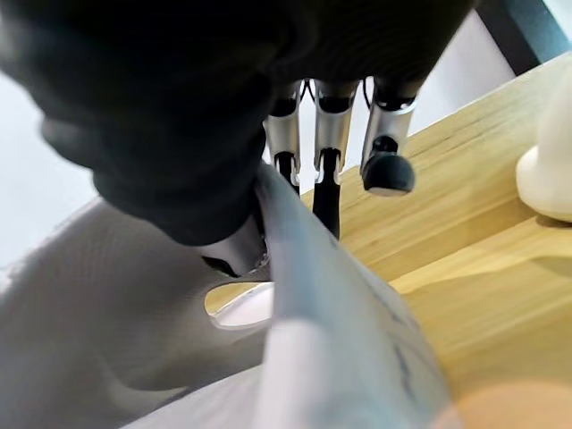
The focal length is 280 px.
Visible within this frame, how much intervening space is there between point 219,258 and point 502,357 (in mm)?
93

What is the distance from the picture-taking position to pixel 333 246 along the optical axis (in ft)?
0.242

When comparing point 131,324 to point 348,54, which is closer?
point 348,54

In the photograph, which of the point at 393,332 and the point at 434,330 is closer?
the point at 393,332

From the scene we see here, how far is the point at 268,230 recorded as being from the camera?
0.068 m

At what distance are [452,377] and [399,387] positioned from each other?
0.043m

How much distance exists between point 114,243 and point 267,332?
0.250 feet

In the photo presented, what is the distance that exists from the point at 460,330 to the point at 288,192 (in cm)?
9.0

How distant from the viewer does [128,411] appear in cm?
11.4

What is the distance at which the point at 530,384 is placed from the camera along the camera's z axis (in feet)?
0.249

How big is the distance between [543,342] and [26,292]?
154 mm

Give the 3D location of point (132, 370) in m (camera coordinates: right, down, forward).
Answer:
(-0.055, 0.057, 0.111)

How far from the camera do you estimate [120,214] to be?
80mm

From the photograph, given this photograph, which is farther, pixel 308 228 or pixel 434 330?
pixel 434 330

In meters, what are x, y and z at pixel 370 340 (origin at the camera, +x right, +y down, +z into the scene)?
(0.022, 0.025, 0.063)

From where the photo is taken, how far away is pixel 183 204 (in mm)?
60

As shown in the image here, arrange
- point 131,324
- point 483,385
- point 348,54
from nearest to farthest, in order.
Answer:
point 348,54 < point 483,385 < point 131,324

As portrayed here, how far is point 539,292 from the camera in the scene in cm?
10.5

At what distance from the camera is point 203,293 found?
0.367ft

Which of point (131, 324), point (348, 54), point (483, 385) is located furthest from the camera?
point (131, 324)

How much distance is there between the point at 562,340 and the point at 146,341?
0.140m

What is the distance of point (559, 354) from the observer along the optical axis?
0.080 metres

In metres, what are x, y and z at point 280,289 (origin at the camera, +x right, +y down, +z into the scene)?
(0.002, 0.013, 0.061)
